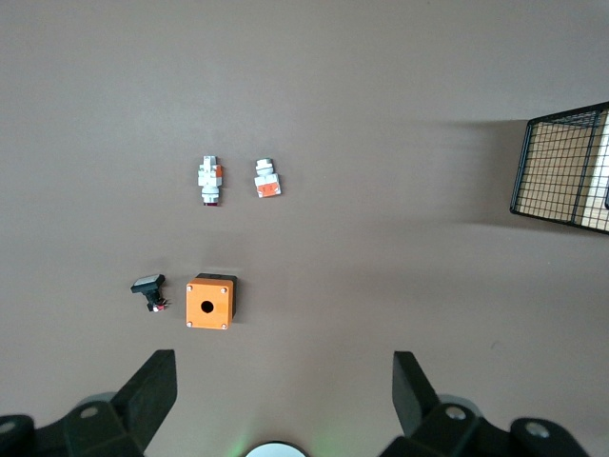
nearer to lens (the point at 492,96 / the point at 149,330) - The point at 492,96.
nearer to lens (the point at 384,384 / the point at 102,52) - The point at 102,52.
nearer to lens (the point at 478,433 / the point at 474,208) - The point at 478,433.
camera depth of the point at 442,194 - 638 millimeters.
d(the point at 149,330, the point at 478,433) - 706 millimeters.
line length the point at 492,96 to the point at 384,384 - 549 millimeters.
